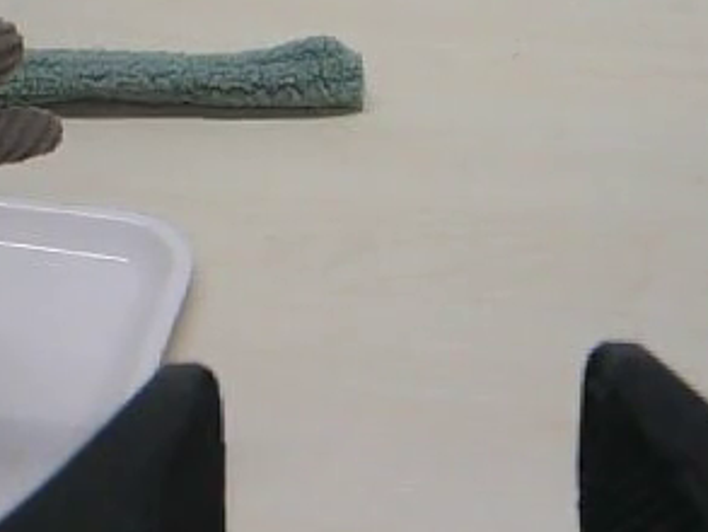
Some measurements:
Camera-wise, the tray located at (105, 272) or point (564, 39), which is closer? The tray located at (105, 272) is closer.
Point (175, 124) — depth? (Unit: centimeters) 51.1 cm or so.
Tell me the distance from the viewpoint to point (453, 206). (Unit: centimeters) It's roughly 48.1 cm from the lens.
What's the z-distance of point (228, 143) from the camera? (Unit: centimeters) About 50.3 cm.
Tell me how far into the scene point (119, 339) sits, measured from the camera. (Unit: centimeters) Close to 40.5 cm.
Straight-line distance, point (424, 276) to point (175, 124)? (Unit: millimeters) I'd say 139 mm.
